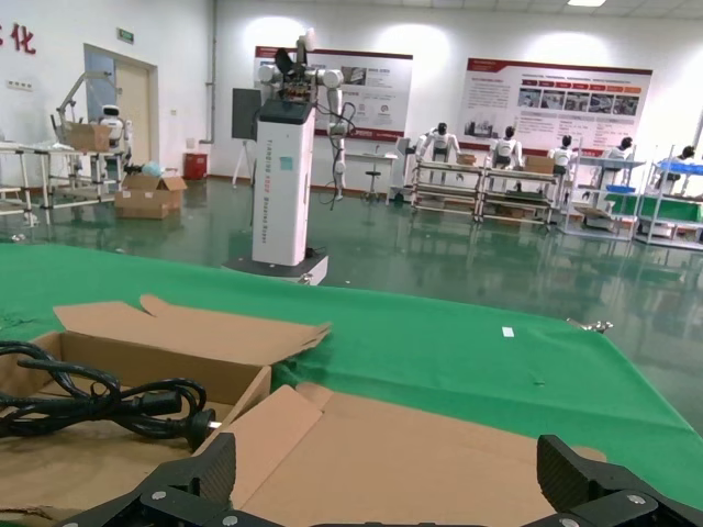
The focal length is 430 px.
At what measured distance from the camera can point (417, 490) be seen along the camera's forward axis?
1.133 ft

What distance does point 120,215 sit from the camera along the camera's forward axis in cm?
480.0

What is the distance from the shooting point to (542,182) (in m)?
5.876

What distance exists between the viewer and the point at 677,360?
2485mm

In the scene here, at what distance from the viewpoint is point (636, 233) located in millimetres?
5484

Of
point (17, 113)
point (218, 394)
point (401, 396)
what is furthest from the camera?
point (17, 113)

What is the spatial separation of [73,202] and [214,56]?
11.367 ft

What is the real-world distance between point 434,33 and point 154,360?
697.8cm

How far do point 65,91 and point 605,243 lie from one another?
6729 mm

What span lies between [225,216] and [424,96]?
355.3cm

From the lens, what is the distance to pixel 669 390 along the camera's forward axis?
2174mm

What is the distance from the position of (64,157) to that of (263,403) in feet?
19.141

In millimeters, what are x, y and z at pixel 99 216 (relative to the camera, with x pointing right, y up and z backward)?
(-2776, 538, -4658)

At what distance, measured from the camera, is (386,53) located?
6.455 metres

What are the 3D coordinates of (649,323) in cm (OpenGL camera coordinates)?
(208.0, -40.3, -299.5)

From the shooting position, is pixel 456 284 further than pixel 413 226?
No

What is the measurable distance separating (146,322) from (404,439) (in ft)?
1.277

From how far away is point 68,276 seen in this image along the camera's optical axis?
0.773 meters

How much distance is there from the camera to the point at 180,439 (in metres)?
0.391

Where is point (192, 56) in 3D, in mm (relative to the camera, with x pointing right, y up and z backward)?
(-2490, 3242, -6597)

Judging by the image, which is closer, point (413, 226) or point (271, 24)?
point (413, 226)

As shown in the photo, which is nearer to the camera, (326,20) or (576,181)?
(576,181)

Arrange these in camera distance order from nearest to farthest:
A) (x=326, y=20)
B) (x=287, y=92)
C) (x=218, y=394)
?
(x=218, y=394) < (x=287, y=92) < (x=326, y=20)
